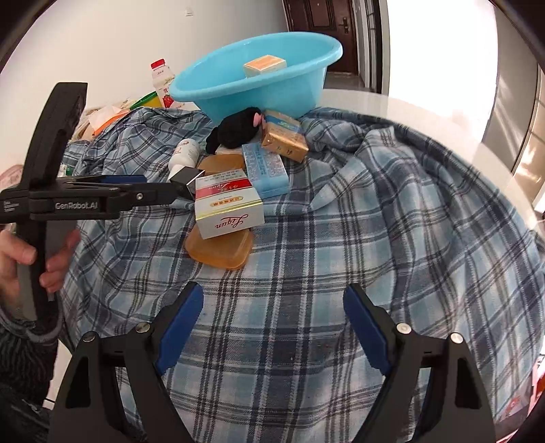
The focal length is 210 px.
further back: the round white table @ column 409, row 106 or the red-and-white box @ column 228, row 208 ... the round white table
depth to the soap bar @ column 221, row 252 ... 17.0 cm
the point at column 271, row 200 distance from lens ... 21.1 cm
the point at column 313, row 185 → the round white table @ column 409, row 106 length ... 39.7 cm
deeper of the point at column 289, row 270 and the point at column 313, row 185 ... the point at column 313, row 185
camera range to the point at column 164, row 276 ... 18.6 cm
